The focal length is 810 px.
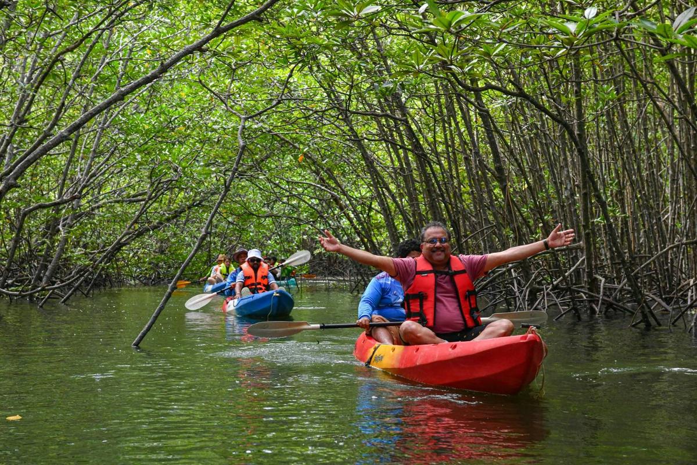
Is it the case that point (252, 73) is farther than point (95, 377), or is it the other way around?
point (252, 73)

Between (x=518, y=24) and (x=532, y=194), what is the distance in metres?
5.15

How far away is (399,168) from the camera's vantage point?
10945 mm

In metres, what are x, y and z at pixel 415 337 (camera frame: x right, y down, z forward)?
(0.47, 0.75, 5.70)

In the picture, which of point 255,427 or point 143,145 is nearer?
point 255,427

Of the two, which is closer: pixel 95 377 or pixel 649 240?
pixel 95 377

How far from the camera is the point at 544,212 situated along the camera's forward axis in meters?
11.0

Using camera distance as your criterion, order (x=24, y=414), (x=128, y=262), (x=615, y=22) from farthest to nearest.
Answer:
1. (x=128, y=262)
2. (x=24, y=414)
3. (x=615, y=22)

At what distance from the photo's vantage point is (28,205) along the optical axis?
11875mm

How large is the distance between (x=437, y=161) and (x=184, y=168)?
3.52 metres

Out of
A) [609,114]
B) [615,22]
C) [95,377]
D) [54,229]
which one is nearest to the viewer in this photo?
[615,22]

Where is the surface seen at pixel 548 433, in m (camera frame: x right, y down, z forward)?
(1.01, 1.01, 4.06)

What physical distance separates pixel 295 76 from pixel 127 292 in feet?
28.8

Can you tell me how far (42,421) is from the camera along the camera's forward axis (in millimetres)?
4383

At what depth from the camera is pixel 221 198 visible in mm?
7199

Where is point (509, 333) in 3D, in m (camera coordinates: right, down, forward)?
(1.07, 0.68, 5.39)

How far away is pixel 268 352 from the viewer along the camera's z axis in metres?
7.55

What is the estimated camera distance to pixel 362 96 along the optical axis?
952 centimetres

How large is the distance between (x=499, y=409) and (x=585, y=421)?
548mm

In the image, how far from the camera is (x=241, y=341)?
337 inches

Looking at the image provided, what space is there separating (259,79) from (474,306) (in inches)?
214

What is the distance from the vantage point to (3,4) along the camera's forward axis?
215 inches

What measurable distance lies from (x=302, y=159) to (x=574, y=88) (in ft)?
17.1
